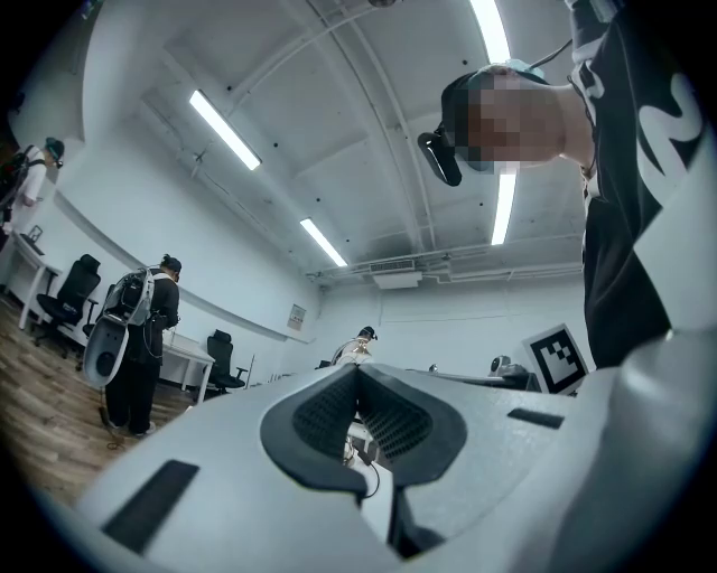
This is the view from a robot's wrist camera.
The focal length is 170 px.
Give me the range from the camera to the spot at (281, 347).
11.0 ft

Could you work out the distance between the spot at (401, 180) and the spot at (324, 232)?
5.6 ft

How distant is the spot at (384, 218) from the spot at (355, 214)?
1.7 ft

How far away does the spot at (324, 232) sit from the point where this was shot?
10.4 ft

